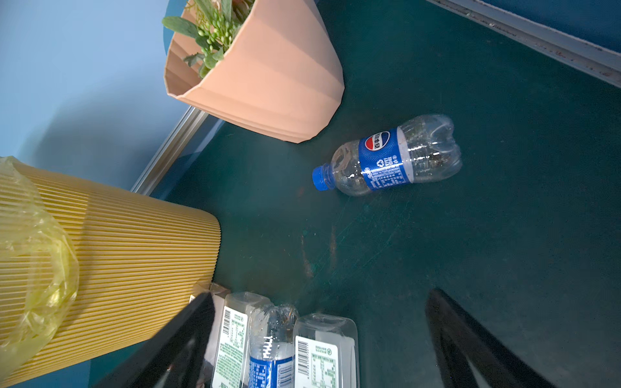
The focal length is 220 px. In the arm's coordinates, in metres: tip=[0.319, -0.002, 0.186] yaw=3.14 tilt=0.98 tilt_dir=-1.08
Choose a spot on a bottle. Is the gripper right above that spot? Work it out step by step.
Bottle: pixel (410, 154)
Where the gripper would land: (404, 277)
Offset right in the image: about 0.034 m
Offset up in the image: about 0.102 m
Image right, in the arm's axes = (cos(yaw), sin(yaw)) = (cos(3.14), sin(3.14)) = (-1.000, 0.002)
Image up, in the arm's axes = (-sin(yaw), cos(yaw)) = (-0.002, -1.000)
Move = offset right * image right + offset up * image up = 0.034 * (-1.000, 0.002) + 0.102 * (-0.002, -1.000) = (-0.034, -0.102) m
New position = tip + move = (0.319, -0.002) + (-0.034, -0.102) = (0.285, -0.104) m
Distance to move = sqrt((-0.034)^2 + (-0.102)^2) = 0.108 m
Lined up (within 0.02 m)? 0.108 >= 0.02, so no
